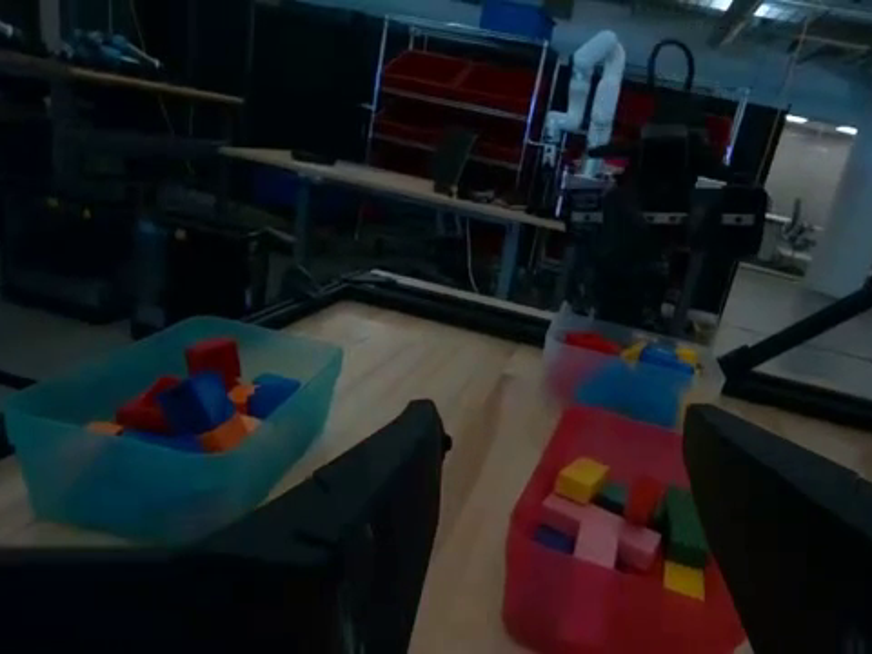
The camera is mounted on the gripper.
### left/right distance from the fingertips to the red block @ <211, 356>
Left 0.238 m

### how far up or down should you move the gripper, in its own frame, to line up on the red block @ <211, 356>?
Down 0.108 m

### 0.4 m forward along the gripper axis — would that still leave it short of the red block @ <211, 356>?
No

